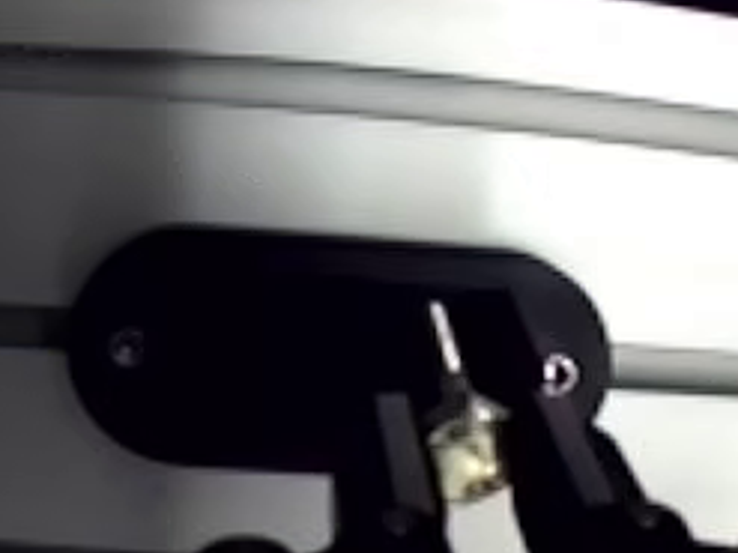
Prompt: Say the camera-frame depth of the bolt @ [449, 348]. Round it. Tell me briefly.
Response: Estimated at 20 centimetres.

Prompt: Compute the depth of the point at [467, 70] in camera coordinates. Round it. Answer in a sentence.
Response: I'd estimate 22 centimetres.

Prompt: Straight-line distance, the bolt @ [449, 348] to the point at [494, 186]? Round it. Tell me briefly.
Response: Estimated: 4 centimetres.

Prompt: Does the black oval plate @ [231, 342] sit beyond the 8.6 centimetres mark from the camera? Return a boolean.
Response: True

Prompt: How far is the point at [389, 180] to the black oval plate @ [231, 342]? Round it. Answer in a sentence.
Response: My estimate is 4 centimetres.

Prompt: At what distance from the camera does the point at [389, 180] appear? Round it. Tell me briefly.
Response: Maybe 22 centimetres.

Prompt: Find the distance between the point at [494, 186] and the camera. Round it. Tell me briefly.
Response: Around 22 centimetres.

